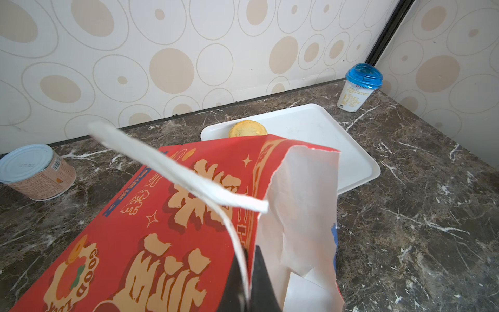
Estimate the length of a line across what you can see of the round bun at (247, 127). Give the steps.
Actual span ≈ 7.7 cm
Edge pixels: (230, 129), (264, 126)
Span in pixels = √((264 − 230)² + (129 − 126)²) = 34 px
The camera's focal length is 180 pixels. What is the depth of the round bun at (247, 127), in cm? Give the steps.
Depth = focal length × actual span / span in pixels = 180 × 7.7 / 34 = 40.8 cm
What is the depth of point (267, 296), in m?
0.064
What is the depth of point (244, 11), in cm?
41.6
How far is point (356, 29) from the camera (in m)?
0.596
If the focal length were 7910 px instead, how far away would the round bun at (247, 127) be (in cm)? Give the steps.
Depth = focal length × actual span / span in pixels = 7910 × 7.7 / 34 = 1791.4 cm
